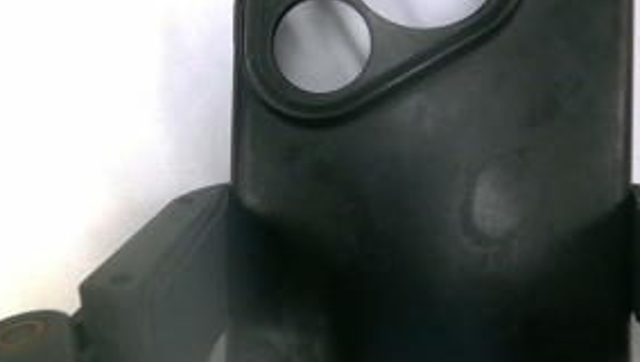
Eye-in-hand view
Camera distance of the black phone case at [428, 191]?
Roughly 7.7 centimeters.
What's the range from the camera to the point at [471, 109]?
Roughly 7.6 centimeters.
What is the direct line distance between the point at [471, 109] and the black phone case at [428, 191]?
Roughly 1.5 centimeters.
